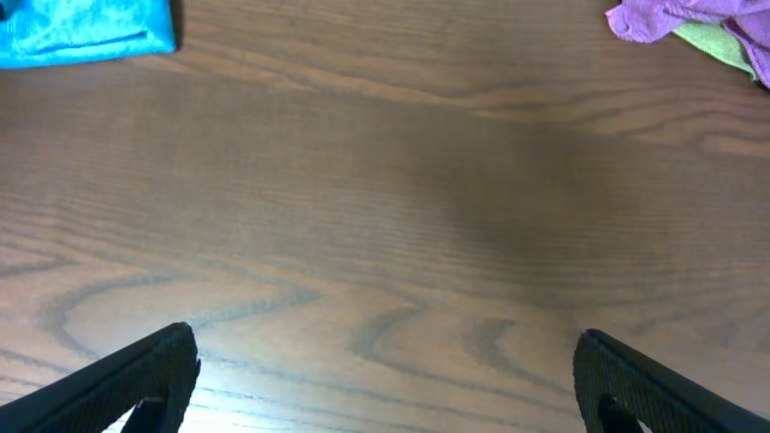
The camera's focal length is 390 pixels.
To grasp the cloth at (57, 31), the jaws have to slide left.
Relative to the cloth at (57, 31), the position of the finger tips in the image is lower.
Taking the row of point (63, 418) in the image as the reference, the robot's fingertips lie above it.
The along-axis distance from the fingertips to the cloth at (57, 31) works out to 29.2 cm.
